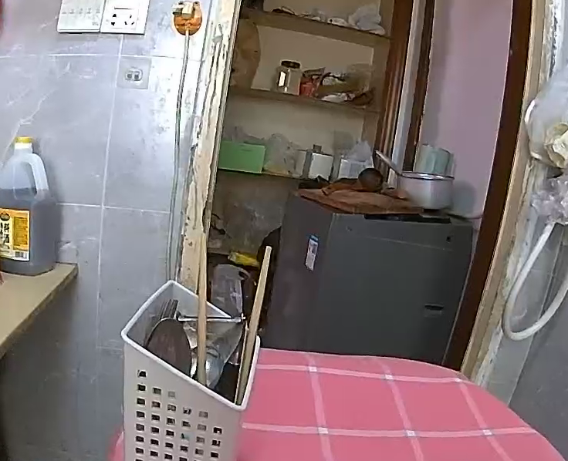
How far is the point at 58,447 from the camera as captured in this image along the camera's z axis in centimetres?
94.8

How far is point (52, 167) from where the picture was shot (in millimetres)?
848

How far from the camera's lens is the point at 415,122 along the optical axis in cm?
204.0

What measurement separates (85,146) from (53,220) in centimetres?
15.6

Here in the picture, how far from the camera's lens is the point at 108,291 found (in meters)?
0.910

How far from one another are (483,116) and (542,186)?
2.064ft

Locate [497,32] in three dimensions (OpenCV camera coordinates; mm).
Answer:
(720, -708, 1414)

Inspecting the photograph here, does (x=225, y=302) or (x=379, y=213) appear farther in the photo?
(x=225, y=302)

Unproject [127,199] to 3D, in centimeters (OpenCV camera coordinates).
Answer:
(-29.8, -6.8, 88.6)

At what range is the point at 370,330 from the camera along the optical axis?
1417 mm

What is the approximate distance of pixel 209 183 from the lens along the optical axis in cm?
92.0

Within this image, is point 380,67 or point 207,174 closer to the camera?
point 207,174

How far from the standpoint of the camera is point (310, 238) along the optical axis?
1.463 meters

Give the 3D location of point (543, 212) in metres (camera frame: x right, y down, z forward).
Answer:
(0.541, -0.063, 0.894)

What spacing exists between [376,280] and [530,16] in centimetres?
87.7

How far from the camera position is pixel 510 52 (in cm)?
106.3

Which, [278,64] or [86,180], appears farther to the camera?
[278,64]

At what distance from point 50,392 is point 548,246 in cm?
117.7

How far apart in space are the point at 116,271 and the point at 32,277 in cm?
17.8

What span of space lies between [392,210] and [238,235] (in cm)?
97.3

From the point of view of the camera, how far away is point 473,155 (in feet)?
5.056

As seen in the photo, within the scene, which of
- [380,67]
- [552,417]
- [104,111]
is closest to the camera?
[104,111]

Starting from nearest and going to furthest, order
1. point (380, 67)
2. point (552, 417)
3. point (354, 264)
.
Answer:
point (552, 417), point (354, 264), point (380, 67)
